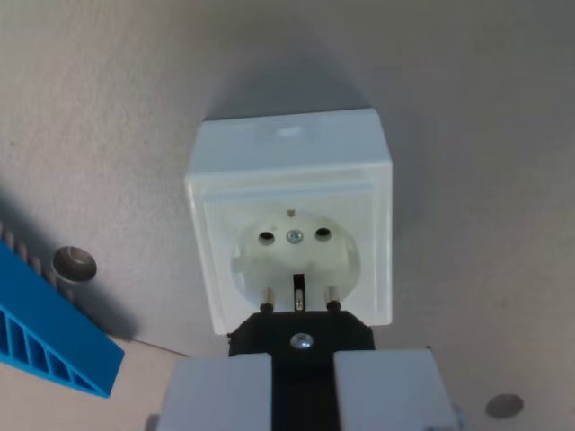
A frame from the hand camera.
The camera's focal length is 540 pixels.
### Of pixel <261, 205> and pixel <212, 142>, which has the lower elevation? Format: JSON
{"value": "pixel <212, 142>"}

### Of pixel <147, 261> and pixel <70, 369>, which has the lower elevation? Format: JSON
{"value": "pixel <147, 261>"}

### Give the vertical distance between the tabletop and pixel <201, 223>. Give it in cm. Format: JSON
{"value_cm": 4.6}

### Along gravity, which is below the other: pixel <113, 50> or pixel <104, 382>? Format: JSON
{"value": "pixel <113, 50>"}

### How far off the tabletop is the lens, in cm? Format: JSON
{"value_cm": 18.6}

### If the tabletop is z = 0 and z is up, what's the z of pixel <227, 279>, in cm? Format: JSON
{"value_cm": 4.7}

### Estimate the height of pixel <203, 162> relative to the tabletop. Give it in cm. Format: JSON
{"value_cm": 3.5}

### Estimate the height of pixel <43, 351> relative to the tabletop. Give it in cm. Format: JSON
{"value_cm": 2.7}

